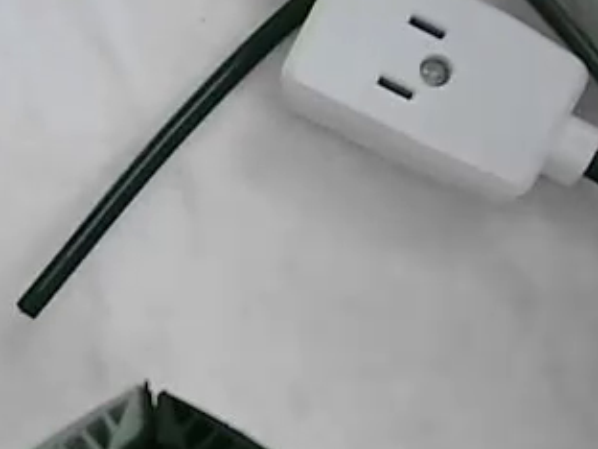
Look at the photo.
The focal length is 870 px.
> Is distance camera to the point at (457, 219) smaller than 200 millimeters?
Yes.
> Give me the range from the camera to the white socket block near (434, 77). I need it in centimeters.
15.2 centimeters.
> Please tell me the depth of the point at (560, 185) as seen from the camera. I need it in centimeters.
16.1 centimeters.
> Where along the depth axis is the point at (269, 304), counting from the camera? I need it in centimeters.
16.1 centimeters.
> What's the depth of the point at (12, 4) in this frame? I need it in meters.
0.160 meters.
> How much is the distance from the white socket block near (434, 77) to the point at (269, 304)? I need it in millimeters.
49 millimeters.
